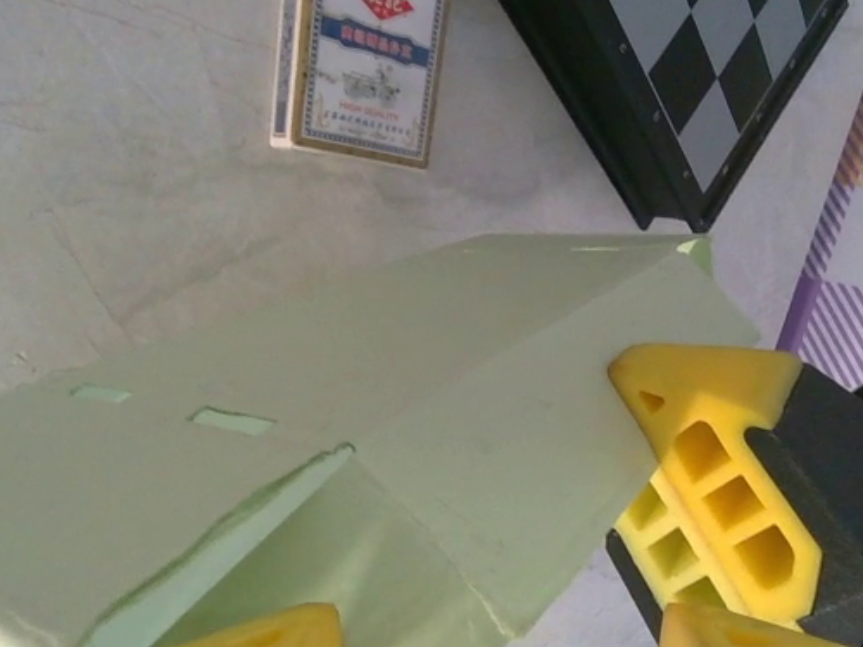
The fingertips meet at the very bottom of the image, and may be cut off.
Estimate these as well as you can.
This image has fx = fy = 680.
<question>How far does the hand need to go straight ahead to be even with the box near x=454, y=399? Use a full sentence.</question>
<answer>The forward offset of the box from the gripper's fingertips along the gripper's pointing direction is 3.9 cm.</answer>
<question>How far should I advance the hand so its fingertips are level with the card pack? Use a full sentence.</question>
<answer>Only counting the approach direction, the card pack is forward of the fingertip plane by 20.2 cm.</answer>
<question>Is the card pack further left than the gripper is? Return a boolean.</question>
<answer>true</answer>
